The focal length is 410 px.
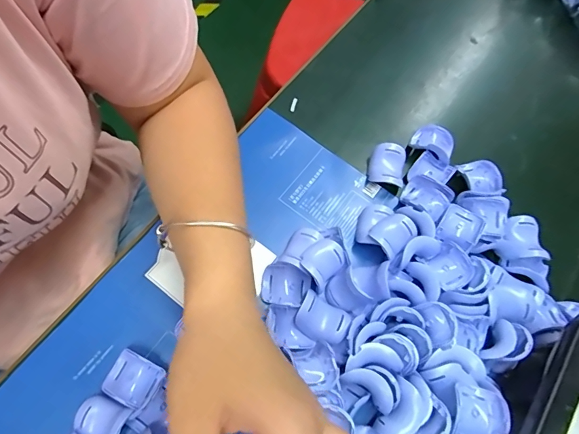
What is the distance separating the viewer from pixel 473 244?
334 mm

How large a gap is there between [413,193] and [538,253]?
0.11 meters

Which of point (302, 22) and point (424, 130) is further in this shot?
point (302, 22)

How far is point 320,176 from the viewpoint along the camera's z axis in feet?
1.19

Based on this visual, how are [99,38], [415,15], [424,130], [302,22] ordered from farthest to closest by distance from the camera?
[302,22], [415,15], [424,130], [99,38]

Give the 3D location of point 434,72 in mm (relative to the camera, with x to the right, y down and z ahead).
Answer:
(145, -146, 425)

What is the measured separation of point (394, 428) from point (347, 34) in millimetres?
357

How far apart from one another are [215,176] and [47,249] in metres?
0.18

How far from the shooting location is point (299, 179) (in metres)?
0.36

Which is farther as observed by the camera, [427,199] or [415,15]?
[415,15]

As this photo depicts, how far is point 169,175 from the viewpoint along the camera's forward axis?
286 mm

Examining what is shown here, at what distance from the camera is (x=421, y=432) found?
10.54 inches

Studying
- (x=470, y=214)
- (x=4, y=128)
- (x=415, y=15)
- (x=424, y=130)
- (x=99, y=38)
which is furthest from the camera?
(x=415, y=15)

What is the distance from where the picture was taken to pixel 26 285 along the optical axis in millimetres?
338

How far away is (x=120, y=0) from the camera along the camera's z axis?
0.21 meters

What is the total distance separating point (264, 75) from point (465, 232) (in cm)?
54.4

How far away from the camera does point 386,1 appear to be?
448 mm

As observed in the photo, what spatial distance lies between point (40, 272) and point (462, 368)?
342 millimetres

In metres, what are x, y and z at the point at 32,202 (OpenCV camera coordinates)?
(-0.145, -0.008, 0.219)

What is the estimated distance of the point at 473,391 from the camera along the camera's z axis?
27.8cm

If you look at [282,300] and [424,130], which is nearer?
[282,300]

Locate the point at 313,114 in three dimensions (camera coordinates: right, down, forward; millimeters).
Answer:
(21, -96, 386)

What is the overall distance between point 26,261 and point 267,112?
0.824 feet
